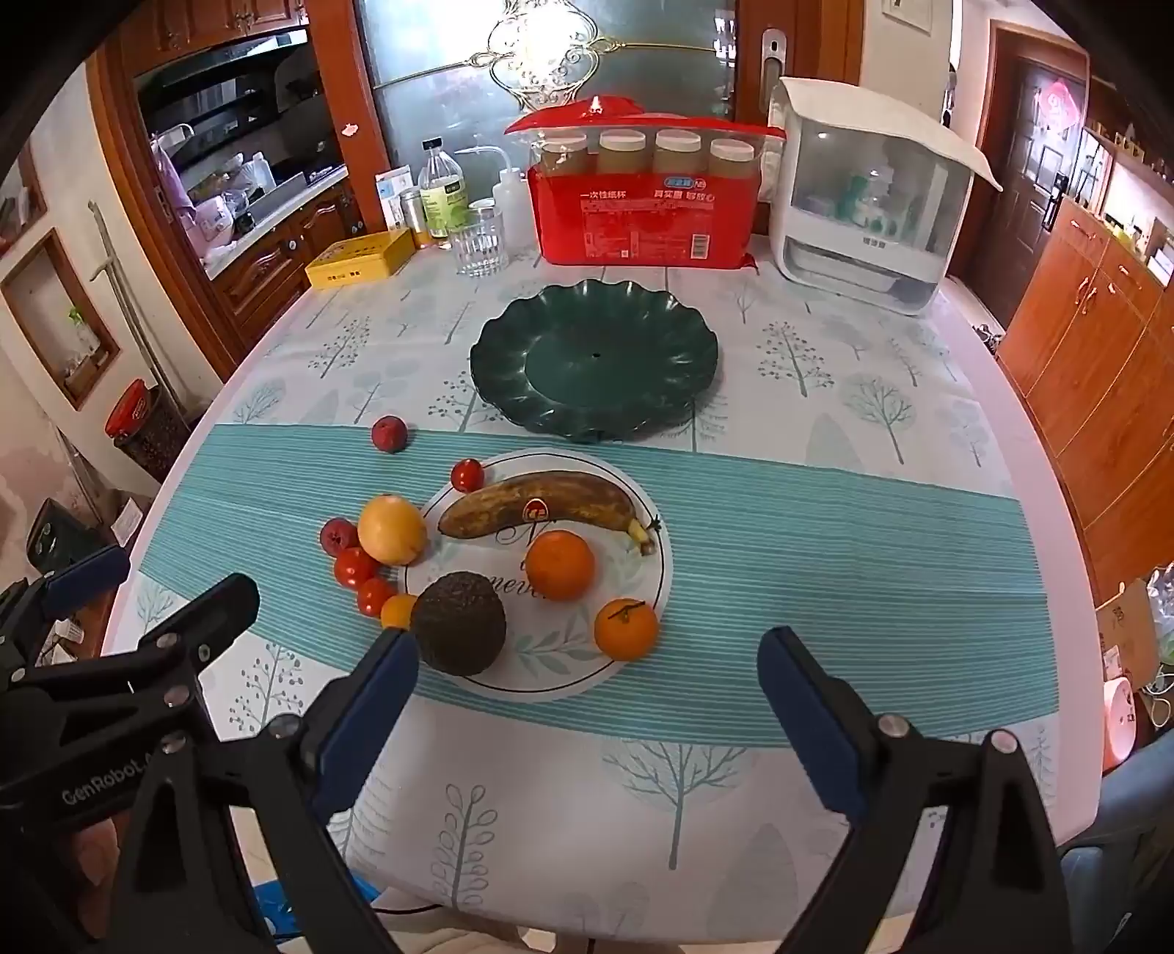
Looking at the picture, what's the actual width of the orange seen at (x=560, y=561)? ~46 mm.
How far away from the viewer does the orange seen at (x=560, y=561) sit? ~284 mm.
How far away does the small red fruit seen at (x=336, y=534) sit from the point where this was shot? ~314 mm.
Quick one: depth of the fruit plate seen at (x=593, y=359)? ~429 mm.
In three-dimensional space, how far apart are the small red fruit seen at (x=336, y=534) and the orange seen at (x=560, y=561)? ~184 mm.
